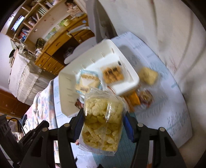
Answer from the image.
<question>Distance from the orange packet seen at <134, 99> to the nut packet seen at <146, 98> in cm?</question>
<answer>4 cm</answer>
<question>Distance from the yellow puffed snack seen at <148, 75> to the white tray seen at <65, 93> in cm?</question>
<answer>37 cm</answer>
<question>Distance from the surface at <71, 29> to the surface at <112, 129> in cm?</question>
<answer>119 cm</answer>
